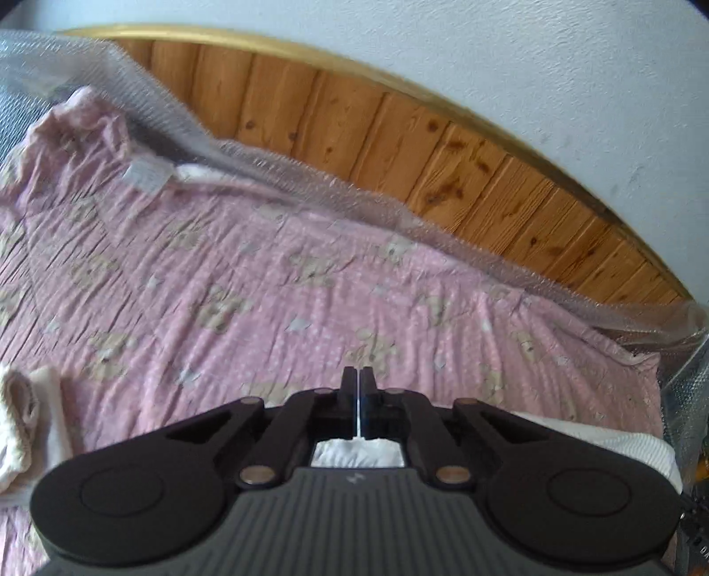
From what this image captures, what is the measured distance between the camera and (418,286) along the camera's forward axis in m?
0.40

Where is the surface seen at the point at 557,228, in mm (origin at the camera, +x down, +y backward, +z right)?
(-120, -457, 324)

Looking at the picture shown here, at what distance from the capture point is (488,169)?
414 millimetres

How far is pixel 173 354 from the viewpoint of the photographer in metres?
0.26

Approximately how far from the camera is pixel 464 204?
18.35 inches

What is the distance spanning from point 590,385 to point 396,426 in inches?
18.15

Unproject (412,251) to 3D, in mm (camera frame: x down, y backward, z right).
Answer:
(-67, -426, 73)

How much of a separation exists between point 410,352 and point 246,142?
381mm

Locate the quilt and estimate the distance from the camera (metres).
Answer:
(248, 283), 0.326 metres

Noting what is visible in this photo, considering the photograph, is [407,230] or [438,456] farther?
[407,230]

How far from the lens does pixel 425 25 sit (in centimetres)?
27.1

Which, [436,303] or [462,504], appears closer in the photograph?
[462,504]

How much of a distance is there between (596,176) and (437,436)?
47.9 centimetres

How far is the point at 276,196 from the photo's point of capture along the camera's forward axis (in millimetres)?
412

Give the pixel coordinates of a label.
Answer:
(149, 175)

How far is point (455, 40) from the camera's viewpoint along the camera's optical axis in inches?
10.98

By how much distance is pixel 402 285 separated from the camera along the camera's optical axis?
388 mm

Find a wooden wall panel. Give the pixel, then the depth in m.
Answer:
[399,133], 0.400 m

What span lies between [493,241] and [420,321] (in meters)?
0.24

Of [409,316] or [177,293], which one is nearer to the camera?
[177,293]

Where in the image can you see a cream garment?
(22, 421)
